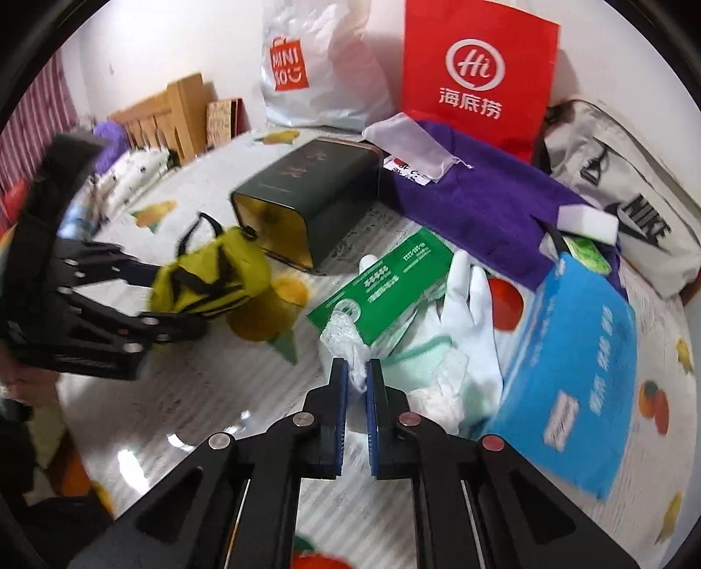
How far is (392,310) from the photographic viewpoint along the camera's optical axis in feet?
0.573

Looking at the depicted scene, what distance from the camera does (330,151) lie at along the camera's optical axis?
21.3cm

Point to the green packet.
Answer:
(386, 289)

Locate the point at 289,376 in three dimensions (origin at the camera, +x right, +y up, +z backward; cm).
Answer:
(-4.2, -4.9, -16.0)

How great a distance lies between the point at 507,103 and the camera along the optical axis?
261 millimetres

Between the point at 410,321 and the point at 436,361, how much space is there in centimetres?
3.2

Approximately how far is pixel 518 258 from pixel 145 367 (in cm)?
31.3

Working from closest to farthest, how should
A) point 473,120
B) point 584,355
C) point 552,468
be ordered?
point 552,468 < point 584,355 < point 473,120

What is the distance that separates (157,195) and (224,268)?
27.9cm

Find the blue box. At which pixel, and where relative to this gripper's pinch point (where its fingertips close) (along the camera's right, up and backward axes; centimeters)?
[574, 363], offset (11.2, 0.2, 2.6)

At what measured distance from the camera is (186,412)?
0.458ft

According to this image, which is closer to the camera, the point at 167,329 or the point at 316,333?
the point at 167,329

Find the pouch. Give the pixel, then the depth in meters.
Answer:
(210, 276), 0.165 meters

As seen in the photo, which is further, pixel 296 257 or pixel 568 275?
pixel 296 257

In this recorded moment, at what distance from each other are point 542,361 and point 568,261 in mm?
94

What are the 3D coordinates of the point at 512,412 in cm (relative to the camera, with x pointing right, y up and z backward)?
(7.1, -5.2, -10.0)

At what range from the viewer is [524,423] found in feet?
0.301

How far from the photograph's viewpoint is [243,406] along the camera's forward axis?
14.7cm

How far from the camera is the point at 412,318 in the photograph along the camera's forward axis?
0.577 feet

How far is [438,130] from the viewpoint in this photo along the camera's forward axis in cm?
33.7
